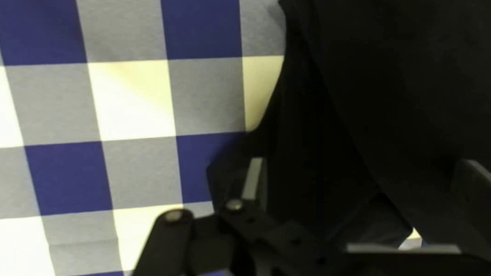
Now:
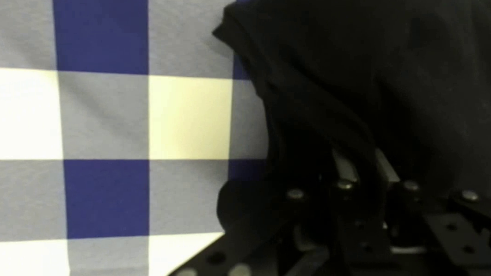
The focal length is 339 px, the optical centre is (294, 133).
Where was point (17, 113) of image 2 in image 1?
[138, 99]
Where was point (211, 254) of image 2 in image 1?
on the gripper
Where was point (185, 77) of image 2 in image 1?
[272, 55]
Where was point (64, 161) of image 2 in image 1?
[177, 137]
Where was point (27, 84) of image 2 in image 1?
[144, 73]
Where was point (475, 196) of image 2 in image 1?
on the gripper
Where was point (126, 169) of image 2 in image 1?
[227, 141]
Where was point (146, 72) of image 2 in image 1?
[239, 54]
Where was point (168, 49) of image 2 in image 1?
[257, 32]
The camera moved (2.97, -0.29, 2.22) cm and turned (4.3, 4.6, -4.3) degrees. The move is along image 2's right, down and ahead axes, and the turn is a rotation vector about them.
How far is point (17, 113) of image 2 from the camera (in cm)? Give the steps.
In image 1: (138, 99)
Lens distortion: small
Corrected for the turn = (138, 99) rotated by (-4.3, -4.6, 4.3) degrees = (107, 111)
Disparity in x = 107 - 17 = 90 px
Pixels from centre = 107 - 294 = -187 px
Depth = (focal length · move right - pixels from centre · move ahead) / disparity = (339 · 2.97 - (-187) · 2.22) / 90 = (1006.83 - (-415.14)) / 90 = 1421.97 / 90 = 15.8 cm
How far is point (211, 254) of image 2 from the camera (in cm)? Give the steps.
In image 1: it moves with the camera, so can't triangulate
Estimated depth ≈ 9.2 cm
